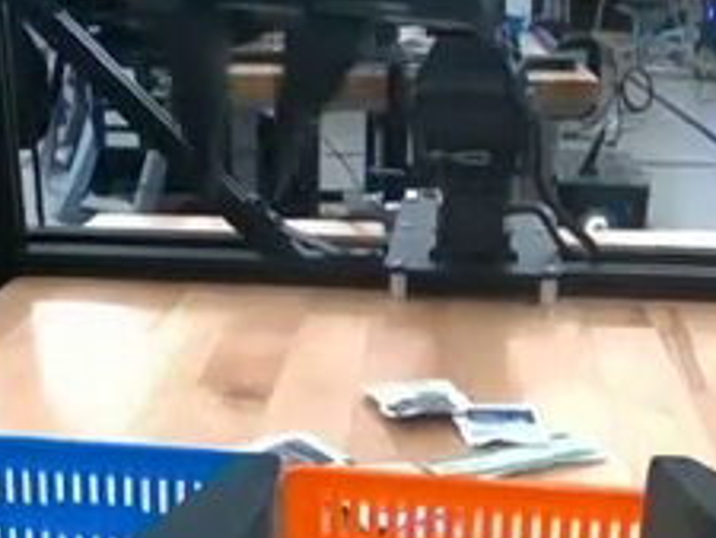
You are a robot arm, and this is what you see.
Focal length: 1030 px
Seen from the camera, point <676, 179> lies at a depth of 301.8 centimetres.
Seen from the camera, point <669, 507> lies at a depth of 9.7 centimetres.
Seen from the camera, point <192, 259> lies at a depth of 78.4 centimetres.
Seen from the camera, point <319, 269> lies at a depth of 77.4 centimetres.
